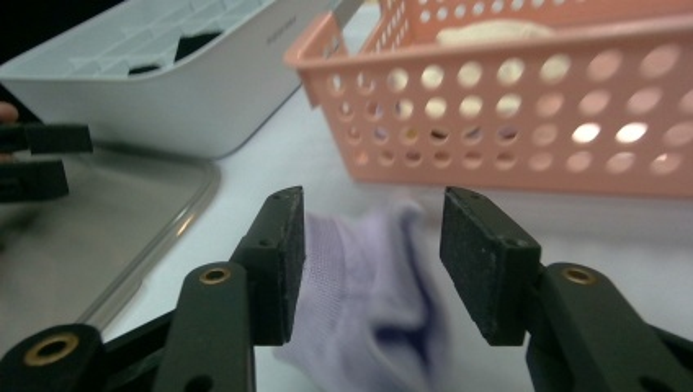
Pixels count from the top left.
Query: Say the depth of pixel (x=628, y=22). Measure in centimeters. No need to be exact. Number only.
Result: 26
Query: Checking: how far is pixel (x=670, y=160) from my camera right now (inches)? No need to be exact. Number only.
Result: 6
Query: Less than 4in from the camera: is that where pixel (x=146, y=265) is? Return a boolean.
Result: False
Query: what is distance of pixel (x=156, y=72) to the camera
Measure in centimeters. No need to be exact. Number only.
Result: 22
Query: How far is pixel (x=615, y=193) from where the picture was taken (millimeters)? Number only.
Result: 162
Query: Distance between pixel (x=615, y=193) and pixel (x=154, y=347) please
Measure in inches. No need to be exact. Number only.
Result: 7
